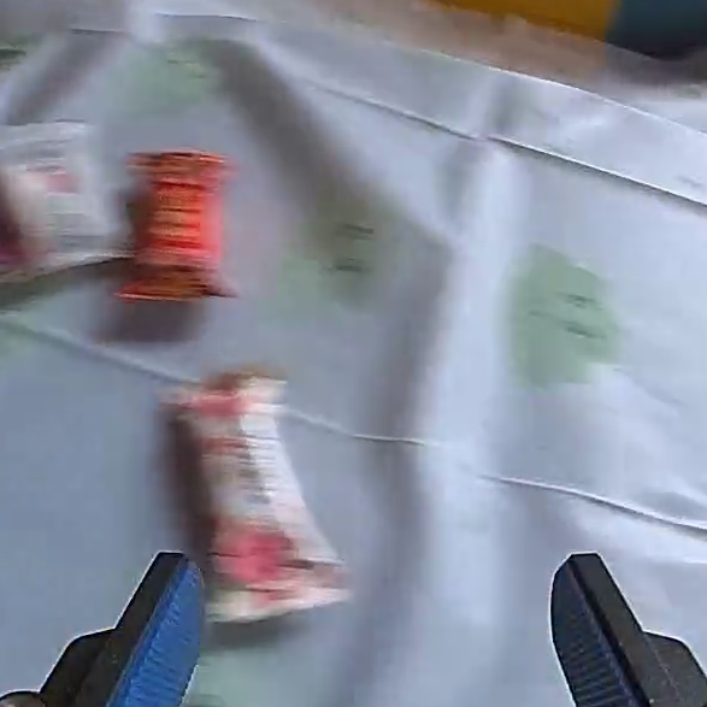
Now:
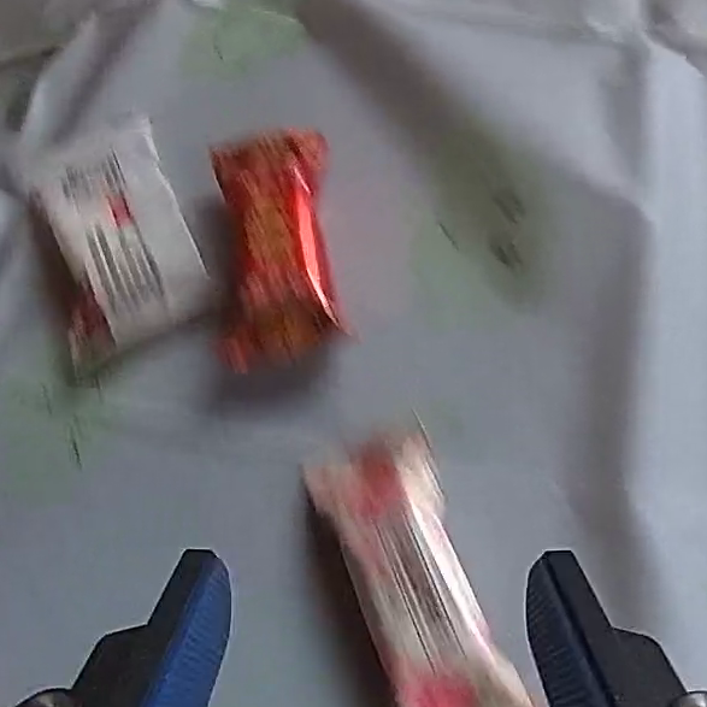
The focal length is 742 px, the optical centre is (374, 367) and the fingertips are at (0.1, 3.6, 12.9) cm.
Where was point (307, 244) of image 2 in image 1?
[203, 234]
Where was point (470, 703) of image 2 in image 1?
[281, 563]
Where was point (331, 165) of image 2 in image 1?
[230, 184]
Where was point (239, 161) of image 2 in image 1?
[155, 168]
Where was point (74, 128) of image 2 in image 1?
[27, 117]
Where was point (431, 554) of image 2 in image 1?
[262, 457]
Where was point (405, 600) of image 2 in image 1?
[237, 487]
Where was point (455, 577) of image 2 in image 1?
[280, 474]
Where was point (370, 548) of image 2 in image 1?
[215, 448]
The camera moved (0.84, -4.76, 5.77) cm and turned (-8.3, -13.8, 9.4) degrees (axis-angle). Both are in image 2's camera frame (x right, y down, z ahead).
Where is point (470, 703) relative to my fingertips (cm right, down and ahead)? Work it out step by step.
Match in image 1: (281, 563)
Lens distortion: too large to triangulate
Estimated depth ≈ 14.4 cm
Right of the camera ≈ 2.0 cm
Down from the camera ≈ 7.1 cm
Offset = (right, down, depth) - fingertips = (2.0, 7.1, 14.4) - (0.1, 3.6, 12.9) = (1.9, 3.5, 1.5) cm
Between the fingers? no
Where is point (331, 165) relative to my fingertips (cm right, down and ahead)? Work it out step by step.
Match in image 1: (230, 184)
Lens distortion: small
With the camera's turn undone = (230, 184) rotated by (8.3, 13.8, -9.4) degrees = (370, 83)
Parallax in y = 83 - 165 = -82 px
Pixels from centre = 83 - 367 = -284 px
Depth = (focal length × move down - pixels from centre × move ahead) / parallax = (742 × (-4.76) - (-284) × 5.77) / (-82) = (-3531.92 - (-1638.68)) / (-82) = -1893.24 / (-82) = 23.1 cm
Right of the camera ≈ -1.4 cm
Down from the camera ≈ -6.4 cm
Offset = (right, down, depth) - fingertips = (-1.4, -6.4, 23.1) - (0.1, 3.6, 12.9) = (-1.5, -10.0, 10.2) cm
Between the fingers? no
